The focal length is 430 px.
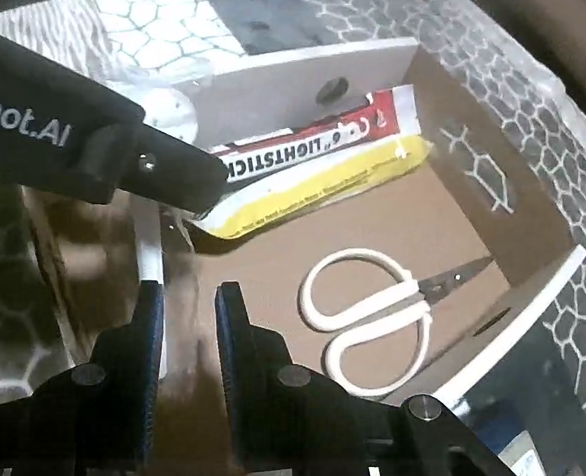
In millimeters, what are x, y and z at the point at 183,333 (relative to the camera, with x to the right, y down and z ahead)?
(-48, 44, 188)

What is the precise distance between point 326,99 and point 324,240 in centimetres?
8.6

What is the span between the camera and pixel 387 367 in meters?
0.21

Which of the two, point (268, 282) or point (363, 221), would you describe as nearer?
point (268, 282)

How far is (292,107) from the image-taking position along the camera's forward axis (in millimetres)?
240

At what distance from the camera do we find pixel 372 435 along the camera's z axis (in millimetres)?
77

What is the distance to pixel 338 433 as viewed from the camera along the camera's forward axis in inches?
2.78

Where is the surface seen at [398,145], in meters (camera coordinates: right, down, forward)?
(0.068, -0.056, 0.264)

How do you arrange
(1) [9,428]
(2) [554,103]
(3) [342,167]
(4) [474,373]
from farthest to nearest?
(2) [554,103]
(3) [342,167]
(4) [474,373]
(1) [9,428]

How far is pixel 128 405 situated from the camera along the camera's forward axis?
7.3 cm

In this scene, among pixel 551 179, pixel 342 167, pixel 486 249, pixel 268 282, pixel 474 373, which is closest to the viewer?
pixel 474 373

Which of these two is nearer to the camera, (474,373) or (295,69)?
(474,373)

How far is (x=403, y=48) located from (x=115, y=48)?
201mm

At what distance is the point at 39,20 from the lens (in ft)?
0.85

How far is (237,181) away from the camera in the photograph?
22.1cm

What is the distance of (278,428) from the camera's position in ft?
0.25

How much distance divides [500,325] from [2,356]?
22.7cm

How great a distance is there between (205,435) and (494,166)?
0.733ft

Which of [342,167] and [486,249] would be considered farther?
[486,249]

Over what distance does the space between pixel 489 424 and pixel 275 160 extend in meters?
0.18

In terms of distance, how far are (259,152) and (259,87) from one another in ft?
0.12

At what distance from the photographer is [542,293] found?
18.4 cm

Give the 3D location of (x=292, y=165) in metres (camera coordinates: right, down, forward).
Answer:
(0.000, -0.040, 0.235)
